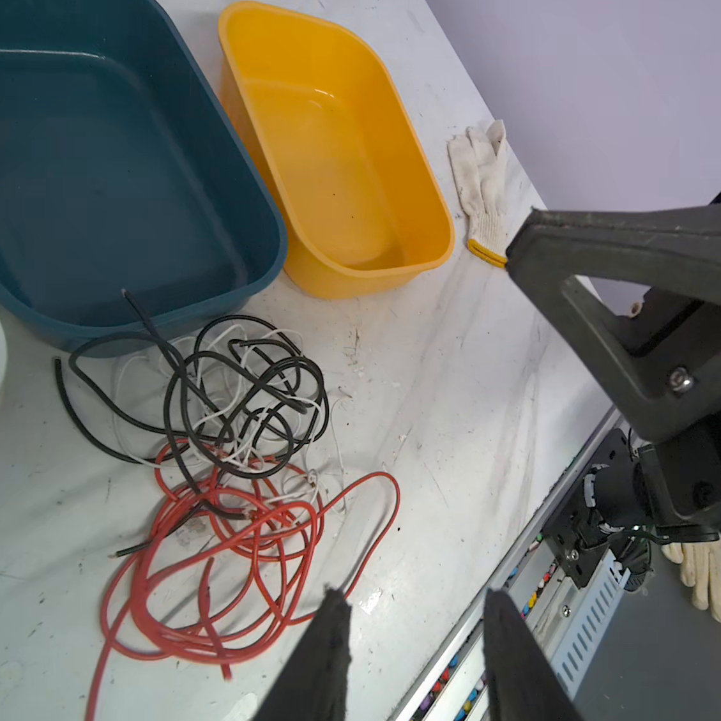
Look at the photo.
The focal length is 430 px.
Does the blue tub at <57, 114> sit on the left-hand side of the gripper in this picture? Yes.
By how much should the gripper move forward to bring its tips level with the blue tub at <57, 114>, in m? Estimated 0.29 m.
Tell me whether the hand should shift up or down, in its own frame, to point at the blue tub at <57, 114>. It's up.
